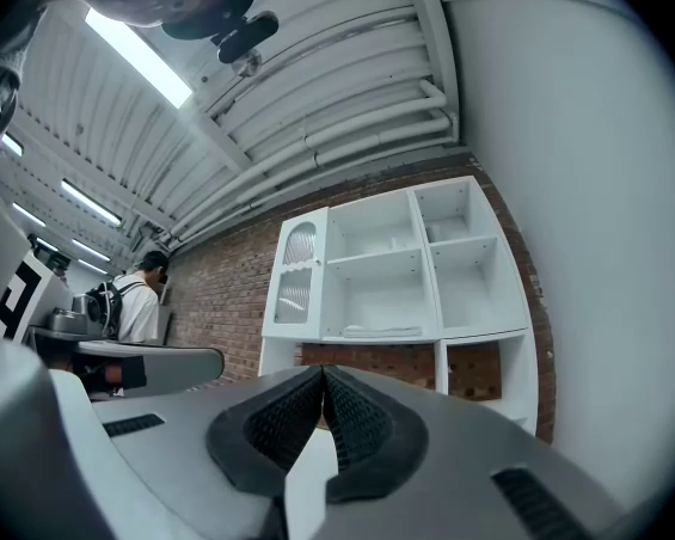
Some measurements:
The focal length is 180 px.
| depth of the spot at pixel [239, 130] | 131 centimetres |
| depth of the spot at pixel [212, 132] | 117 centimetres |
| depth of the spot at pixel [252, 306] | 128 centimetres |
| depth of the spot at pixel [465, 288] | 73 centimetres |
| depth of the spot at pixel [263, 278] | 136 centimetres |
